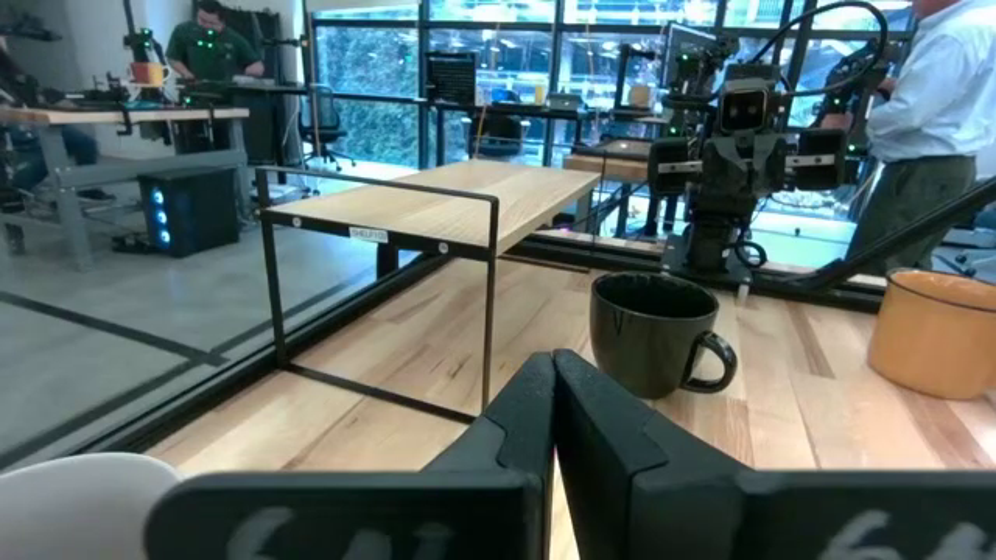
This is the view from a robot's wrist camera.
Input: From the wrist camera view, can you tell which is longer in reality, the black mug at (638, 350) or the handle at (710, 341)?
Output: black mug
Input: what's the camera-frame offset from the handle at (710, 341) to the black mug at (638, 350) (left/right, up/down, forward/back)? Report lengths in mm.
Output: 60 to the left, 8 down, 0 forward
